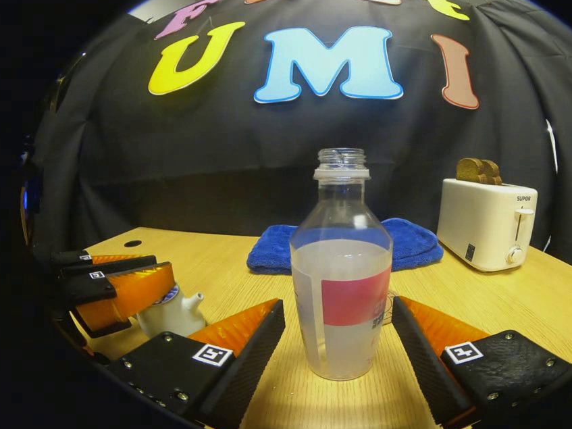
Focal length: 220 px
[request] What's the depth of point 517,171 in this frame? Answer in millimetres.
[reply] roughly 355 millimetres
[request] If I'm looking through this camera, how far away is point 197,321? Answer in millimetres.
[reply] roughly 184 millimetres
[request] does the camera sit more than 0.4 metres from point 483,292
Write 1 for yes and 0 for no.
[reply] 0
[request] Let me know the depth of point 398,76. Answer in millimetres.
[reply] roughly 372 millimetres
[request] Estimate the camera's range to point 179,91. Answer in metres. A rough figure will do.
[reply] roughly 0.47 metres
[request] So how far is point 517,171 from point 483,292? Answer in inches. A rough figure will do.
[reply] roughly 22 inches
